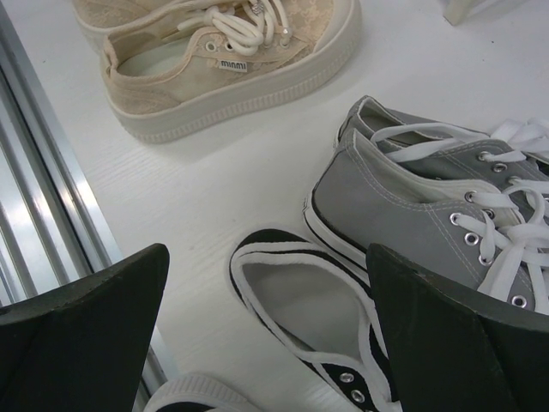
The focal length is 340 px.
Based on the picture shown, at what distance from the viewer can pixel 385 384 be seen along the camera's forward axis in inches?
7.58

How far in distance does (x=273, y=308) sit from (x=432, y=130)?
183 millimetres

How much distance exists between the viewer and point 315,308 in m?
0.28

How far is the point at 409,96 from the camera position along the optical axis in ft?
1.07

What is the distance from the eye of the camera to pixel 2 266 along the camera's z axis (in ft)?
0.99

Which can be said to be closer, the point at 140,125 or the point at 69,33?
the point at 140,125

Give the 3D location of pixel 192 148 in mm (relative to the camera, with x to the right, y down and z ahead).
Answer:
(-79, -58, 323)

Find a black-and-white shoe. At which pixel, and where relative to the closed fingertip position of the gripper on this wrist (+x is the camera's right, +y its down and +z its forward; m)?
(300, 300), offset (0.026, 0.057, 0.133)

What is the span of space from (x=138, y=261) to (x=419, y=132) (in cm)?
20.0

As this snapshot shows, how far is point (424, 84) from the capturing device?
12.92 inches

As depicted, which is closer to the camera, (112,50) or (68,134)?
(112,50)

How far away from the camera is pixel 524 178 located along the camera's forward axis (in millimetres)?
230

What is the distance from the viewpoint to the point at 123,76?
0.25 metres

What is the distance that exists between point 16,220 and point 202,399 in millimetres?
241

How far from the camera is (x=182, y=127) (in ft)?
1.01

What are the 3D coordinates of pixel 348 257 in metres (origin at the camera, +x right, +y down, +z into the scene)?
(0.055, 0.036, 0.250)

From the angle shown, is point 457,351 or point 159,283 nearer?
point 457,351

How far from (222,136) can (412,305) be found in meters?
0.26
